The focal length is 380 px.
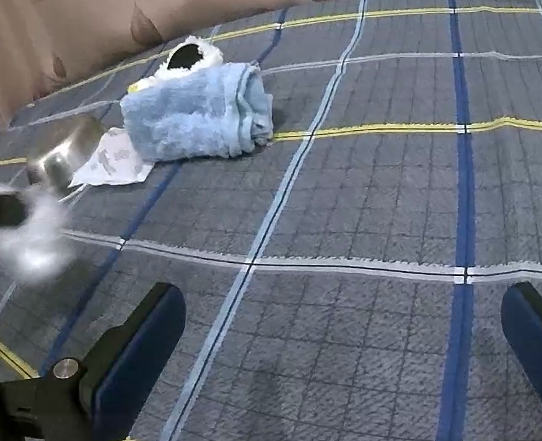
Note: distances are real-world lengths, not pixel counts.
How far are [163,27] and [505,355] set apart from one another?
581 mm

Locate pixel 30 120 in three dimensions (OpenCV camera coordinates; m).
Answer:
(-0.487, -0.173, 0.630)

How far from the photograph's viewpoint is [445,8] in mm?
336

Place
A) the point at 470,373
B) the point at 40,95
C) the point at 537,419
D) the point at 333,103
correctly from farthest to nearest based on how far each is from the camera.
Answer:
the point at 40,95 > the point at 333,103 > the point at 470,373 > the point at 537,419

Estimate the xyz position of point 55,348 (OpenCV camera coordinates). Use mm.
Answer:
(-133, 79, 197)

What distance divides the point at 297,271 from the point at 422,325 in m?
0.065

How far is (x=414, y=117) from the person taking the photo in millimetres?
235

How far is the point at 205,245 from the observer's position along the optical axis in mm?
218

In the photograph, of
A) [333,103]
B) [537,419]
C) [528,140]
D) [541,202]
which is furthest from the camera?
[333,103]

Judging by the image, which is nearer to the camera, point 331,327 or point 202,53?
point 331,327

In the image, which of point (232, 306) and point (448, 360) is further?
point (232, 306)

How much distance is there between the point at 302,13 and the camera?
419 mm

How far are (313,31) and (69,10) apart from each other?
45.6 centimetres

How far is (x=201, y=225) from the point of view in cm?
23.1

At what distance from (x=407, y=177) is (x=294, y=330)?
0.103 m

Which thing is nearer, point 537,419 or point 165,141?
point 537,419

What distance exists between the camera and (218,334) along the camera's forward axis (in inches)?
6.74

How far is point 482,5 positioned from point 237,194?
13.16 inches

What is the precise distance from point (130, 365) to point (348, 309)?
3.89 inches

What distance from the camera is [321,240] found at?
0.620 feet

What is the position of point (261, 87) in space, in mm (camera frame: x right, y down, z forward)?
(-9, -96, 266)

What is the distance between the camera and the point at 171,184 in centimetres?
27.7

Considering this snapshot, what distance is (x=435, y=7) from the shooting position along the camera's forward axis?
13.52 inches
